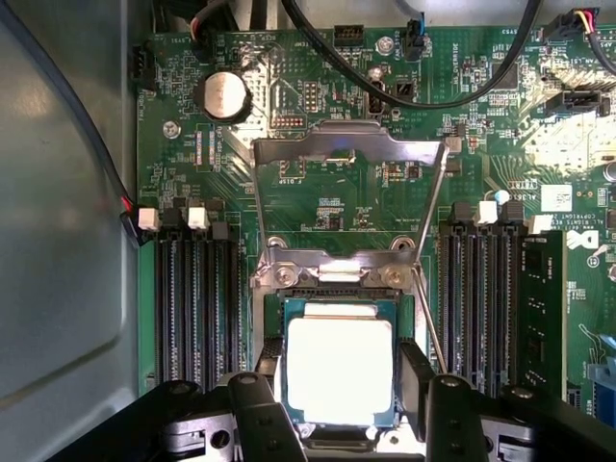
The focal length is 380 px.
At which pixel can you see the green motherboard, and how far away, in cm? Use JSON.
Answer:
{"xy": [318, 95], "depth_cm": 16.7}

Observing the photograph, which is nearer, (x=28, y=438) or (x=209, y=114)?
(x=28, y=438)

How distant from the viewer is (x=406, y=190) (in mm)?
166

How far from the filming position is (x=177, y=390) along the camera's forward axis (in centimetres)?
9.5

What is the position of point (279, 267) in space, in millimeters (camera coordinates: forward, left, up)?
(163, 12, -14)

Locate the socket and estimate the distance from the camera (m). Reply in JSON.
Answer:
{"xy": [274, 313], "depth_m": 0.168}

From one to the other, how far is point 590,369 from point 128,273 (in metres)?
0.21

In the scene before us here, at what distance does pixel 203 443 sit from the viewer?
0.288 ft

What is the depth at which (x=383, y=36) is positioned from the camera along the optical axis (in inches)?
6.51

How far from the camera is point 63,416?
0.13 m

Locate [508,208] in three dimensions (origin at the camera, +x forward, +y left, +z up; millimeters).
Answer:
(147, -78, 10)

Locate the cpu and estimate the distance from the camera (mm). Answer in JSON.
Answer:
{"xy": [339, 372], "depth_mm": 145}

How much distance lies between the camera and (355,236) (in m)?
0.17

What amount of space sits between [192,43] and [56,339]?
122mm

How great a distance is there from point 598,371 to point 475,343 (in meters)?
0.05

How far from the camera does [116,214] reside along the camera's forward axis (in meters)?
0.16

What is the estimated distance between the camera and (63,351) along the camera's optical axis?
126mm

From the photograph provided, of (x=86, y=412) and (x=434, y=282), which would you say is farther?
(x=434, y=282)

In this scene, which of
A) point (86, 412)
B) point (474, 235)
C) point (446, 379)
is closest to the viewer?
point (446, 379)

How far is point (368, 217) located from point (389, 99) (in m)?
0.05
